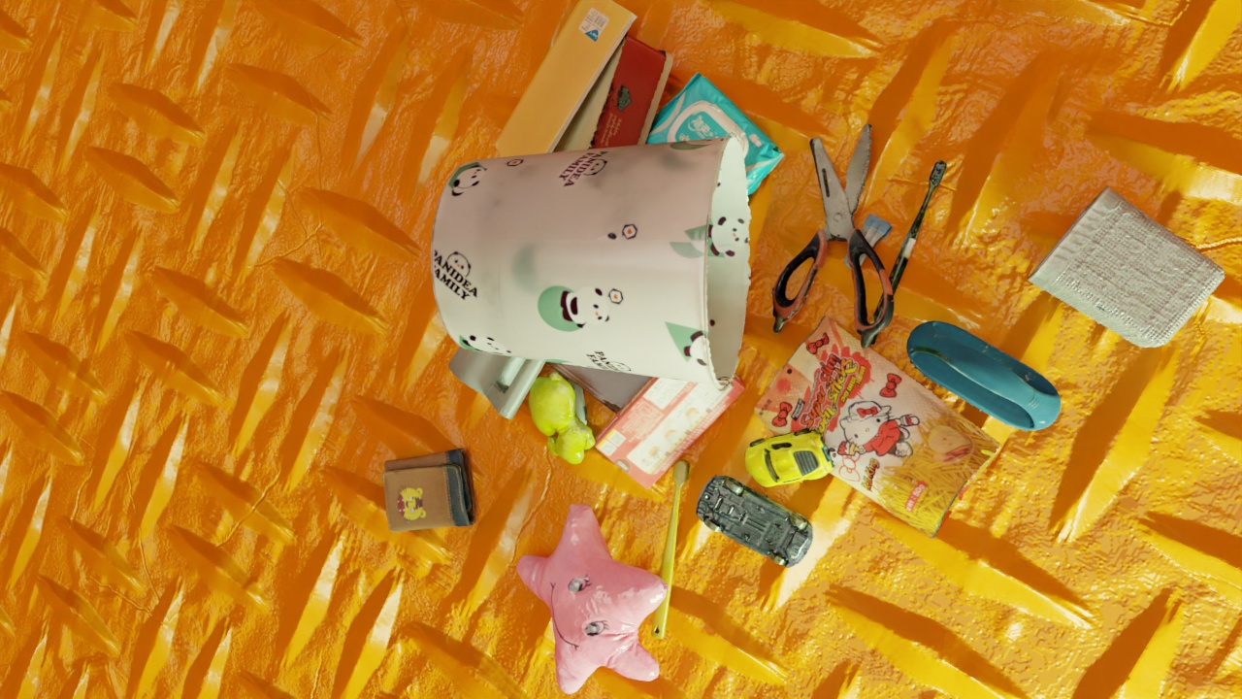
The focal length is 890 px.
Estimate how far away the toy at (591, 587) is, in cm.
93.2
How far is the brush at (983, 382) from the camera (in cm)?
79.8
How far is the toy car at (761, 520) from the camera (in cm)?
89.3
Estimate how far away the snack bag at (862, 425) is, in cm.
84.5
